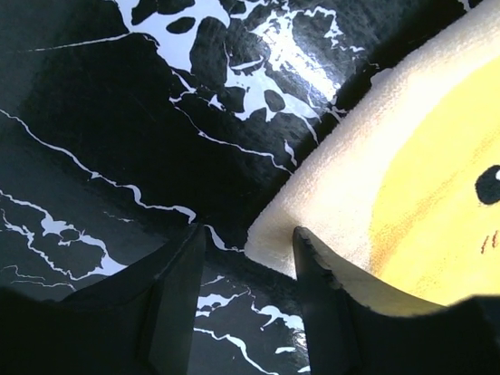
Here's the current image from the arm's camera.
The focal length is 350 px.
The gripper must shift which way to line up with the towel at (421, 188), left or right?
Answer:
Looks like right.
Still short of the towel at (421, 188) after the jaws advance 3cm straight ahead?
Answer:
No
